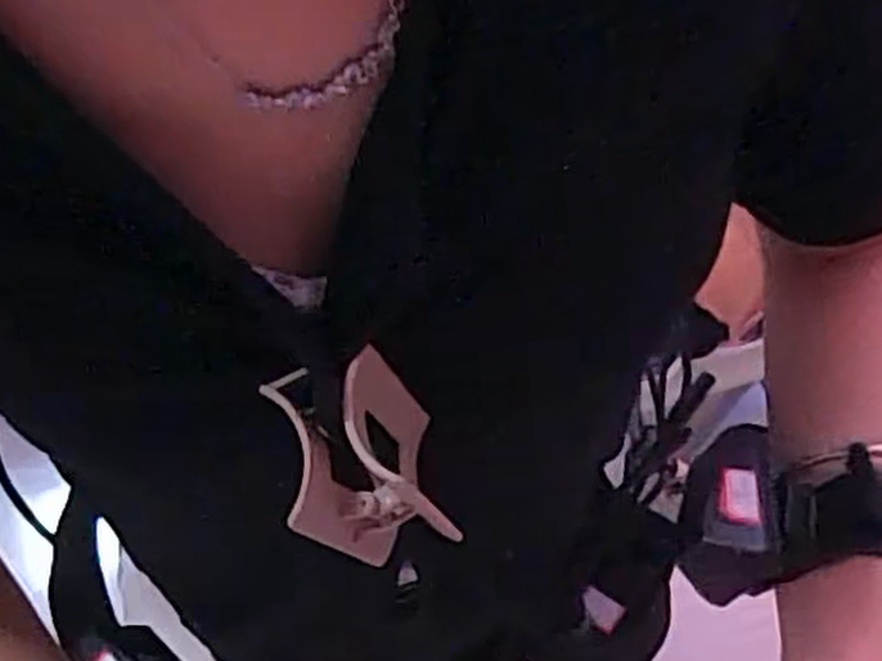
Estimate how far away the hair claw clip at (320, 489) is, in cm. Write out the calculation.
Opposite edges: (306, 369), (365, 563)
True span ≈ 5.9 cm
Span in the image = √((365 − 306)² + (563 − 369)²) = 203 px
Focal length ≈ 960 px
Distance from the camera = focal length × true span ÷ span in the image = 960 × 5.9 ÷ 203 = 27.9 cm
